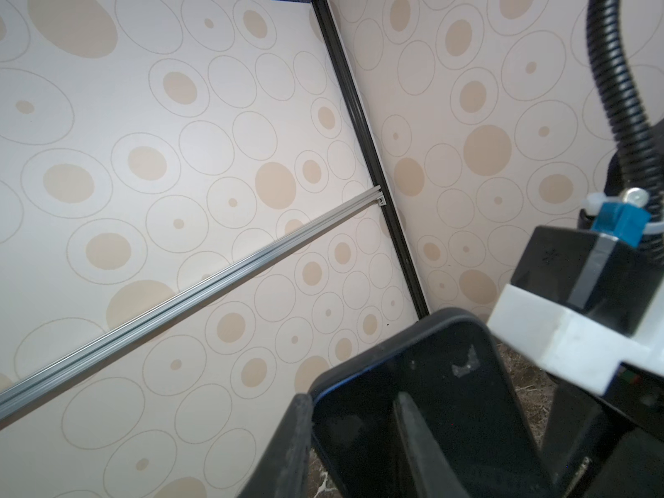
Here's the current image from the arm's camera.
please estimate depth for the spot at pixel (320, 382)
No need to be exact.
roughly 96 millimeters
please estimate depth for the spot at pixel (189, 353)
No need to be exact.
roughly 565 millimeters
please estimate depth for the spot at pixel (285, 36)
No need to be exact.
roughly 717 millimeters
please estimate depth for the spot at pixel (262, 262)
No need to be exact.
roughly 623 millimeters
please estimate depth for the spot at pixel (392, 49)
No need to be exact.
roughly 684 millimeters
